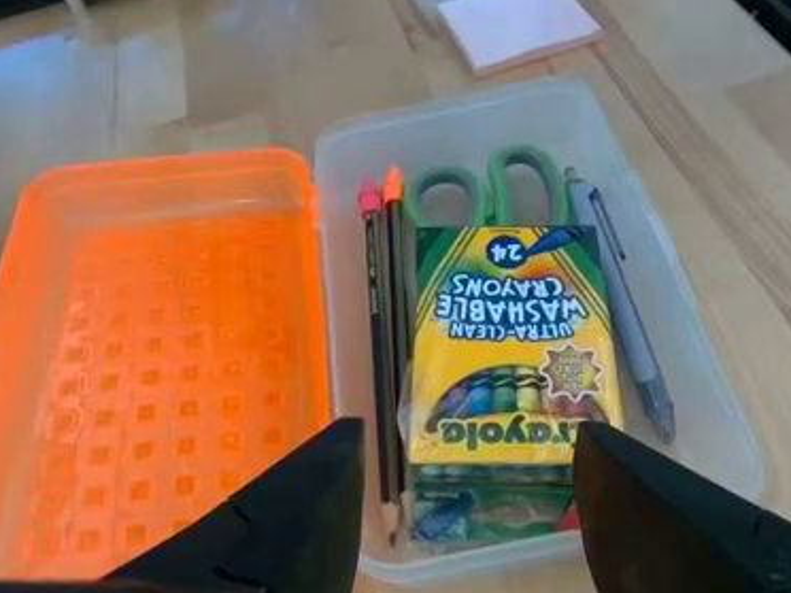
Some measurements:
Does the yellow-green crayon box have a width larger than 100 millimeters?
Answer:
no
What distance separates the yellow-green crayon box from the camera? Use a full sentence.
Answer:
From where the picture was taken, the yellow-green crayon box is about 241 millimeters away.
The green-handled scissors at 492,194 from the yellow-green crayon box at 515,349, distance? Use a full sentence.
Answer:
distance from the green-handled scissors at 492,194 to the yellow-green crayon box at 515,349 is roughly 110 millimeters
